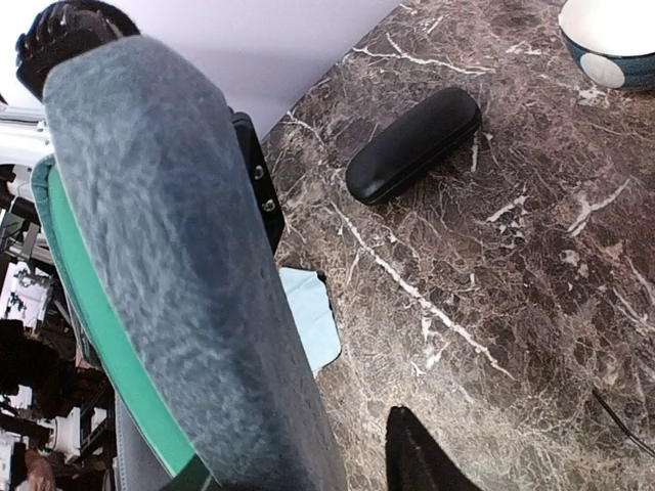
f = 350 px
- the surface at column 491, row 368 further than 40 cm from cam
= Nope.
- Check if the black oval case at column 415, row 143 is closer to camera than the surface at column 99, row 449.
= Yep.
